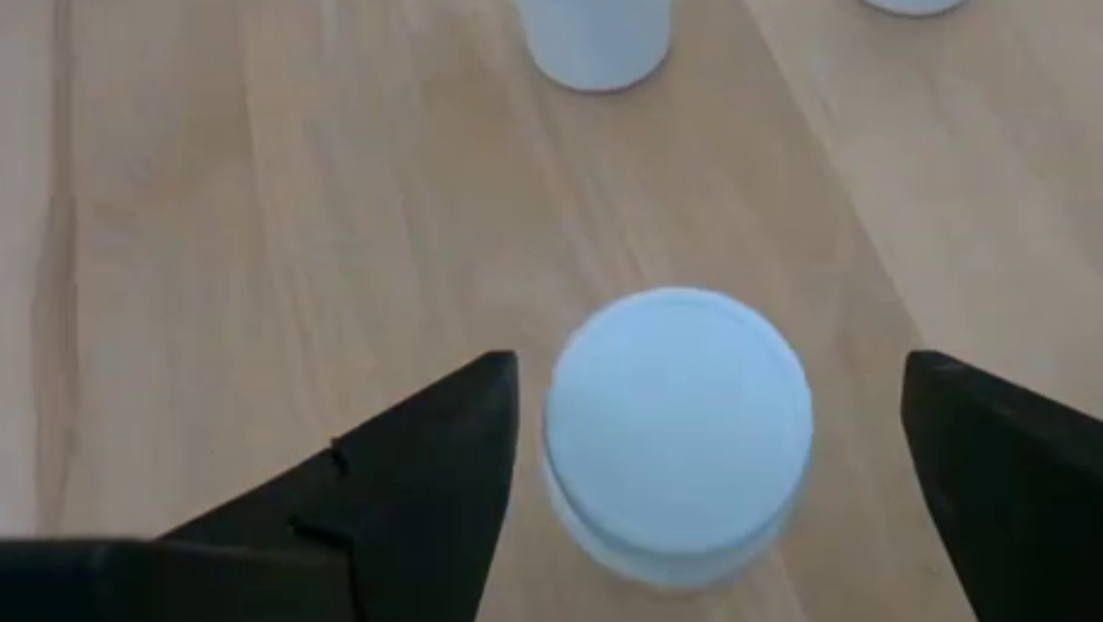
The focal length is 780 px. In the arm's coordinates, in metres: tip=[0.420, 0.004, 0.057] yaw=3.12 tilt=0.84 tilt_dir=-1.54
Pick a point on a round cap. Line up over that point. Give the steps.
Round cap: at (680, 396)
Going straight down, the gripper lands at: (706, 380)
Offset right in the picture ~ -0.003 m
Offset up in the picture ~ -0.005 m
Picture right, in the arm's axes = (cos(yaw), sin(yaw)) = (cos(3.12), sin(3.12)) = (-1.000, 0.022)
Picture up, in the arm's axes = (-sin(yaw), cos(yaw)) = (-0.022, -1.000)
Move = offset right * picture right + offset up * picture up = -0.003 * (-1.000, 0.022) + (-0.005) * (-0.022, -1.000) = (0.003, 0.005) m
Goal = tip + move = (0.420, 0.004) + (0.003, 0.005) = (0.423, 0.009) m
Distance to move = sqrt(0.003**2 + 0.005**2) = 0.006 m
Lined up before the move (within 0.02 m)? 0.006 < 0.02, so yes
